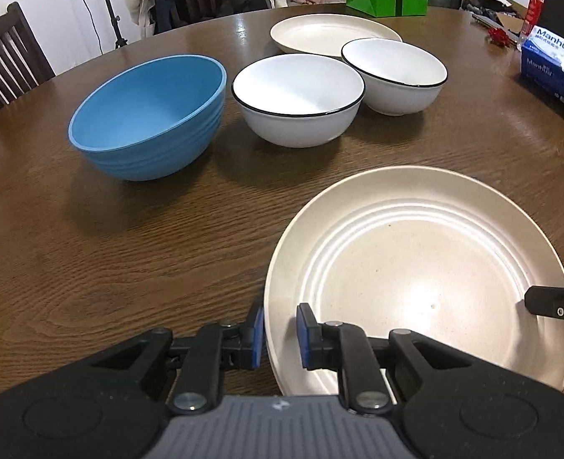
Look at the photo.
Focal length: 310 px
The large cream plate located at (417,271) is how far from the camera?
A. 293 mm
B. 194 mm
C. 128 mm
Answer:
B. 194 mm
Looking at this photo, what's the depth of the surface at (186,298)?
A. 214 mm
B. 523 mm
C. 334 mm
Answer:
A. 214 mm
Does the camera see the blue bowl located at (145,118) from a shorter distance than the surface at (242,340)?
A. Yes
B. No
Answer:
B. No
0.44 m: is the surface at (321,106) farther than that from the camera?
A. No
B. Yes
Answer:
A. No
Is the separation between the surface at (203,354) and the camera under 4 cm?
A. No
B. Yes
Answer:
A. No
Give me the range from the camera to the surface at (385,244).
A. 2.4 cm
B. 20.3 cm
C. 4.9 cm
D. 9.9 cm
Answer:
B. 20.3 cm
